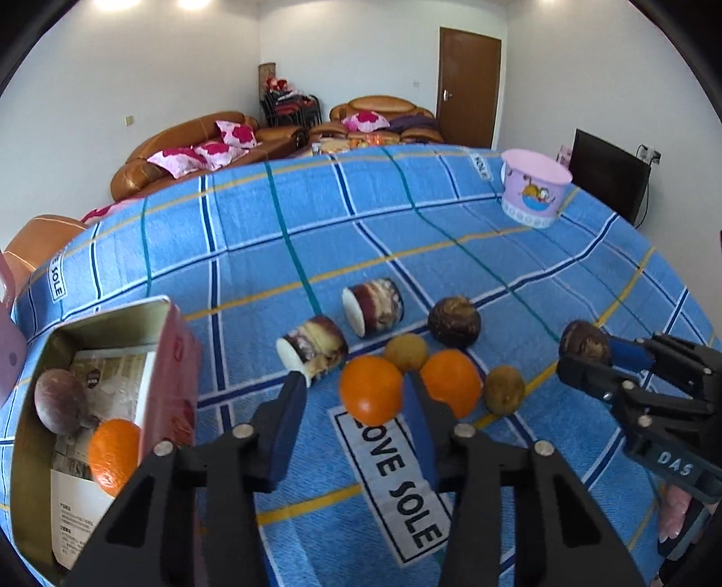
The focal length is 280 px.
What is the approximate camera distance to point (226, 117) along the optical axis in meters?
2.305

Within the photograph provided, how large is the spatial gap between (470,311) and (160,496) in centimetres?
18.4

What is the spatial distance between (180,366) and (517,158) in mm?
422

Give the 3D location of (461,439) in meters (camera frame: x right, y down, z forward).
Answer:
(0.032, 0.038, 0.070)

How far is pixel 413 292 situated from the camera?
0.701 ft

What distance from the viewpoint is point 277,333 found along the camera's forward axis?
0.612ft

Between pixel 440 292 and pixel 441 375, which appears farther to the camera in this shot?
pixel 440 292

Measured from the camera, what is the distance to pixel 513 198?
305mm

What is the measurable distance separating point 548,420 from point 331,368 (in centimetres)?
14.1

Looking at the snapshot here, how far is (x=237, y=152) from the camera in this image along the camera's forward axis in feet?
6.630

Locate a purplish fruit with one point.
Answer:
(61, 401)

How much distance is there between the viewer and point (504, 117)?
2796 millimetres

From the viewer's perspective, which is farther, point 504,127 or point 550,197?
point 504,127

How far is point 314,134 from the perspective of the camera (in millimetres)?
2721

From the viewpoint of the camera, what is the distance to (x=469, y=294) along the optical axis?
8.26 inches

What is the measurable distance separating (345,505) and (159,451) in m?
0.090

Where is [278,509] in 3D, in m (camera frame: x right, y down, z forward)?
(-0.036, 0.098, 0.105)

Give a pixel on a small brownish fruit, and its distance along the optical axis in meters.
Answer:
(505,389), 0.131 meters

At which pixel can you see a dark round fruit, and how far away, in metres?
[453, 322], 0.166 metres

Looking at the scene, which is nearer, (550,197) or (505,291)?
(505,291)
